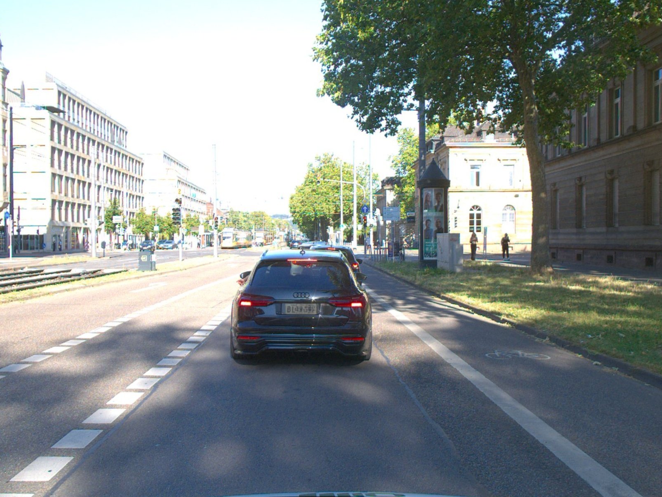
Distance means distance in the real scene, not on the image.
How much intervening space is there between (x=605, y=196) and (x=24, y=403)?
29739mm

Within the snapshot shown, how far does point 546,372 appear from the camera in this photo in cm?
824

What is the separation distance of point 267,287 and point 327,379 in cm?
132

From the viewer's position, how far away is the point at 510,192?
67.5 meters

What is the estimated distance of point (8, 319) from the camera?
12708 millimetres

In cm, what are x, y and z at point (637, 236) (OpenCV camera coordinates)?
(1288, -47, 2834)

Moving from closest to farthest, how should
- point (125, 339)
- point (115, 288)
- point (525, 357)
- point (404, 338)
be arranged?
point (525, 357) → point (125, 339) → point (404, 338) → point (115, 288)

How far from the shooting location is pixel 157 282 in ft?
80.1

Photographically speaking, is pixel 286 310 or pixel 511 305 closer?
pixel 286 310

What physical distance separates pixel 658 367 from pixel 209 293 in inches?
565

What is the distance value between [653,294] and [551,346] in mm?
6830

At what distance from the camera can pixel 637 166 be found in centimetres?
2824

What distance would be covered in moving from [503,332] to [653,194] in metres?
19.1

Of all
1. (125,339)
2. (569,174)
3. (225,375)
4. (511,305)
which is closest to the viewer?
(225,375)

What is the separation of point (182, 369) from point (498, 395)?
3.80 m

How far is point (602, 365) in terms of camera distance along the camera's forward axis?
873cm

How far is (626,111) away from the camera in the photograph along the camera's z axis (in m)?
29.3

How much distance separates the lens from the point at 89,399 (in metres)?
6.53

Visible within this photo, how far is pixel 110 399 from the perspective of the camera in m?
6.64

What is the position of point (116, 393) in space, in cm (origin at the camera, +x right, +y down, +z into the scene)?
(-219, 141, 678)

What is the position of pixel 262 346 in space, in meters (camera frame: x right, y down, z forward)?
(-0.83, 1.14, 8.08)

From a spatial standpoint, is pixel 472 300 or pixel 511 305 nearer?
pixel 511 305

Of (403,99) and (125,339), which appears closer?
(125,339)
